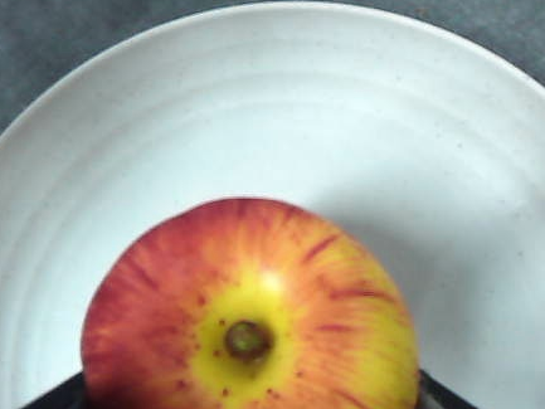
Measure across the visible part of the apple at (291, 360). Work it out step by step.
Real span ≈ 6.2 cm
Endpoints: (85, 380), (416, 348)
Span in pixels = √((416 − 85)² + (380 − 348)²) = 333 px
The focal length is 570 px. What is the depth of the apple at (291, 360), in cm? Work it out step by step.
Distance = focal length × real span ÷ span in pixels = 570 × 6.2 ÷ 333 = 10.6 cm
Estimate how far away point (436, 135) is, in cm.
16.2
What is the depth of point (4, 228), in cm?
17.1
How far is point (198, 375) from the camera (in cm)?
10.1
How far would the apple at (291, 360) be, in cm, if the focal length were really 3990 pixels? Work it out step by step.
Distance = focal length × real span ÷ span in pixels = 3990 × 6.2 ÷ 333 = 74.3 cm
